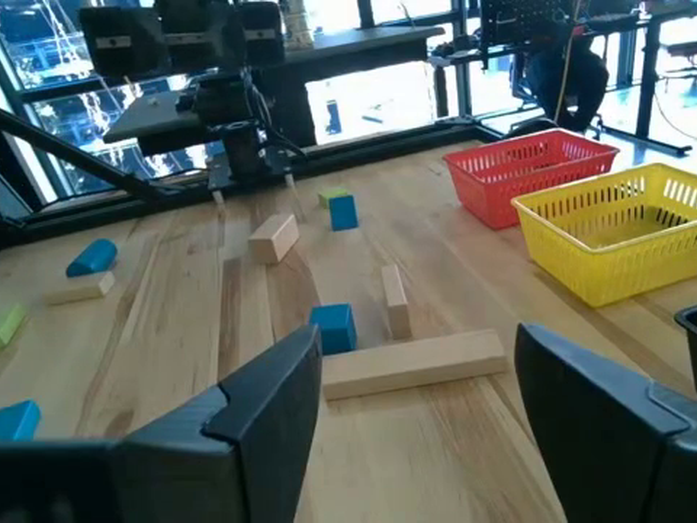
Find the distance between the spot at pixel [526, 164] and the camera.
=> 54.9 cm
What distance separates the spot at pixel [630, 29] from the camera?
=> 266.5 cm
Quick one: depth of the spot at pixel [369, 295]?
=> 41.5 cm
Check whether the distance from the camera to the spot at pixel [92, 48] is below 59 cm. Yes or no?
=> yes
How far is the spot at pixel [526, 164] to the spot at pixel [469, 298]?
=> 24.8 cm
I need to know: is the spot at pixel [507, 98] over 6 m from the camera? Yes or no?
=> no
